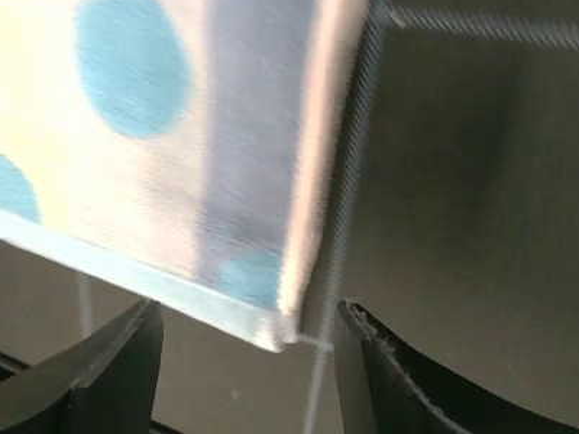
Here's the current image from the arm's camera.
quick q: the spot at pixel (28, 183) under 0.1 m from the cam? No
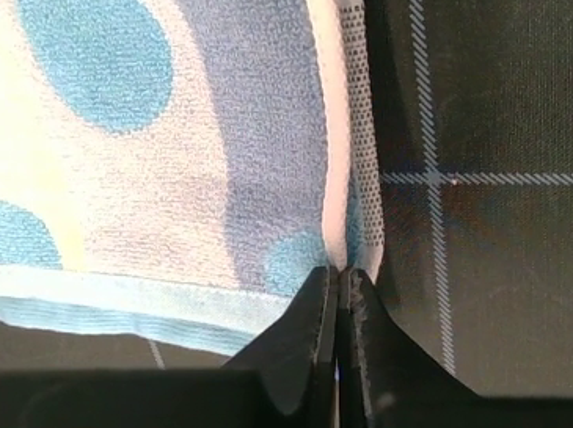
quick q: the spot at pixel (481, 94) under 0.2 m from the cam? Yes
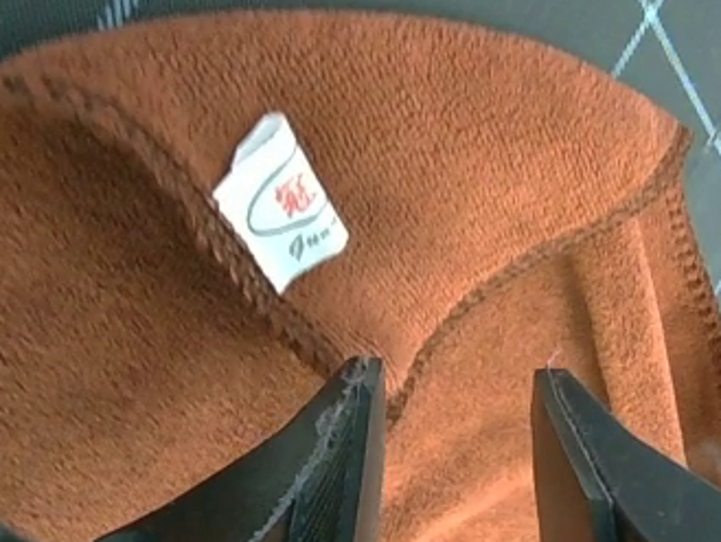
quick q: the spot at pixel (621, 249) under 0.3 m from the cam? Yes
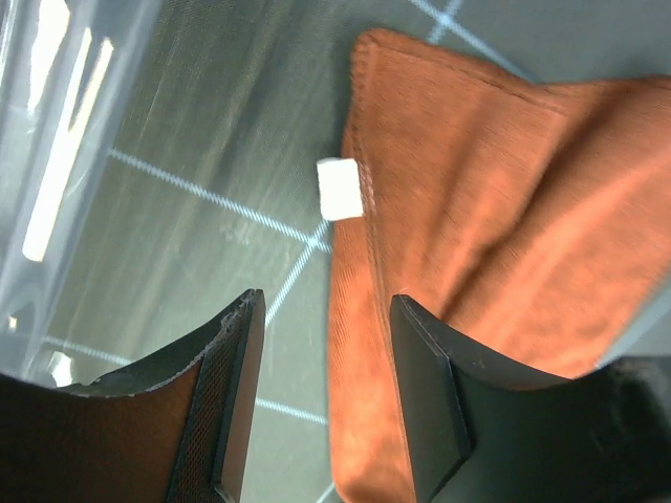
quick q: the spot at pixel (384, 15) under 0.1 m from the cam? No
